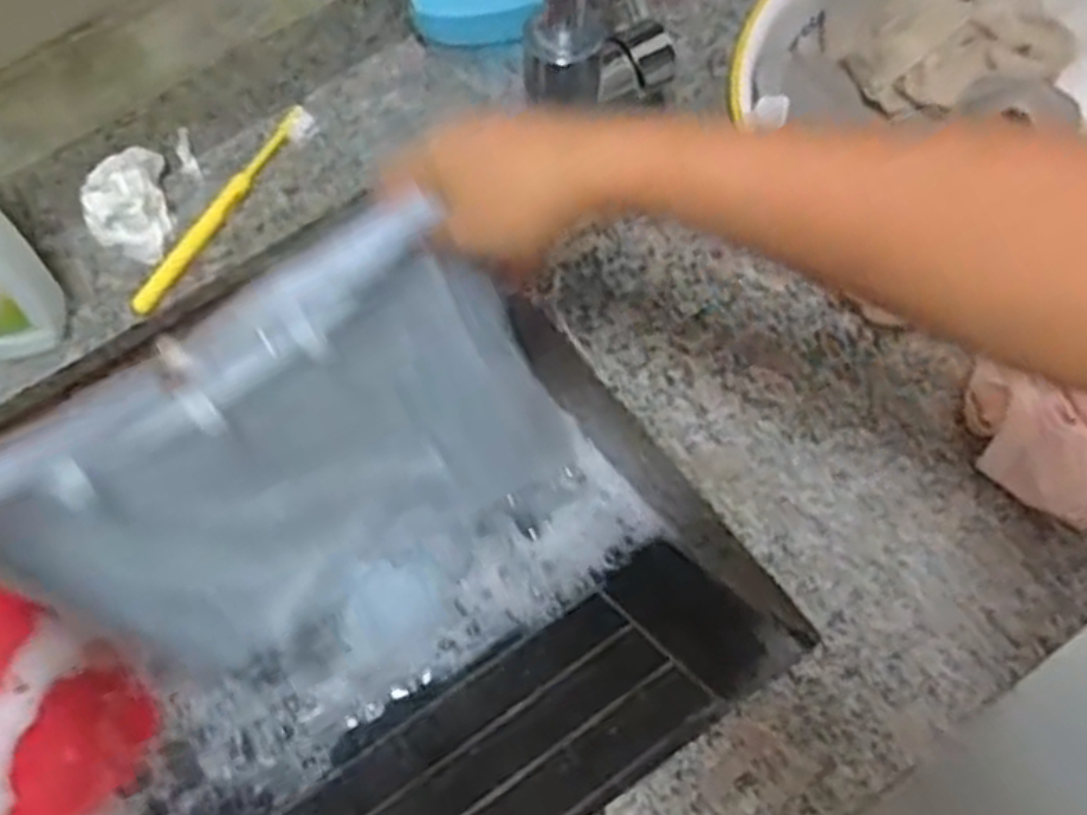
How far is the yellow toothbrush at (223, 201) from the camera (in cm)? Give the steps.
Edge pixels: (306, 111), (134, 314)
Actual span across the view: about 16.9 cm
Apparent span = sqrt((306 - 134)^2 + (314 - 111)^2) = 266 px
Focal length: about 1040 px
Depth = focal length * actual span / apparent span = 1040 * 16.9 / 266 = 66.1 cm
